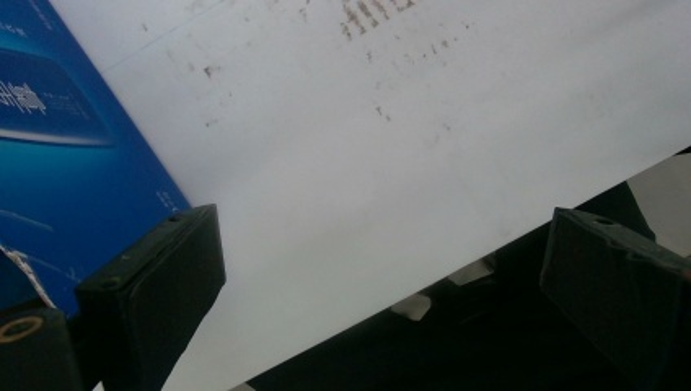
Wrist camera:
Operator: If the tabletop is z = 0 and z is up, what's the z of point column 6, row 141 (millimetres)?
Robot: 130
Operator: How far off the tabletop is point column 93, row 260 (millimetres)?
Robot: 132
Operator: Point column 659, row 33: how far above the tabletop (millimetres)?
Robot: 0
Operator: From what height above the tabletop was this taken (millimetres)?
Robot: 305
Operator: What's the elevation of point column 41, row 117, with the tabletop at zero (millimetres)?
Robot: 97
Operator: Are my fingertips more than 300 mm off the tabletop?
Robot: no
